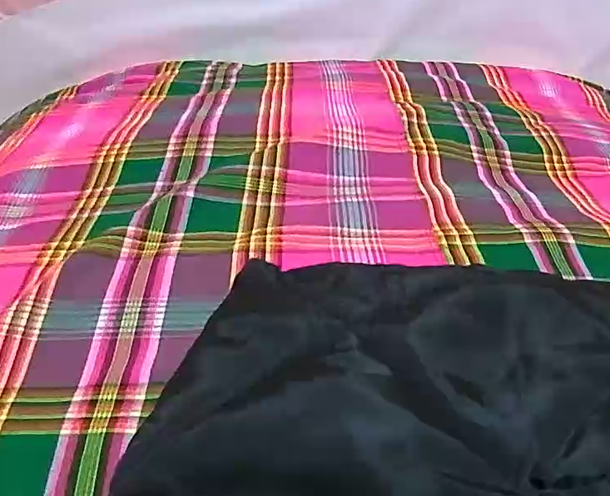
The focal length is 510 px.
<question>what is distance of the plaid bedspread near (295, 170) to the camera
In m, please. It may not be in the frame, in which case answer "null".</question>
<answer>0.399</answer>
